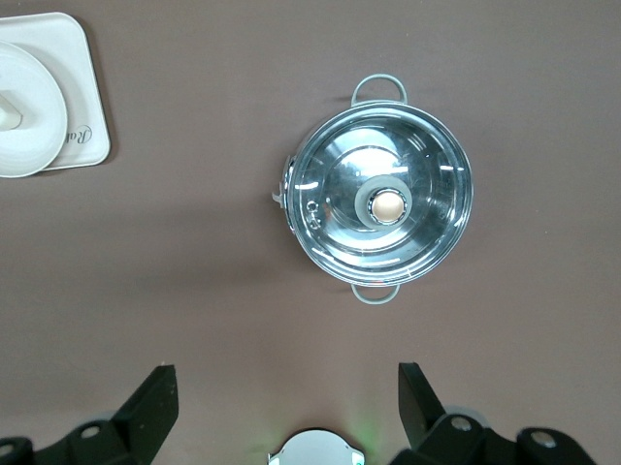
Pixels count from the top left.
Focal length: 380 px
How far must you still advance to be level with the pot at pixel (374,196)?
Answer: Approx. 28.8 centimetres.
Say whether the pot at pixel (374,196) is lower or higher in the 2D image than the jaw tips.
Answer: In the 2D image, the pot at pixel (374,196) appears higher than the jaw tips.
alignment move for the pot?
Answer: Move 8.6 centimetres to the right and 7.1 centimetres up to align with the pot.
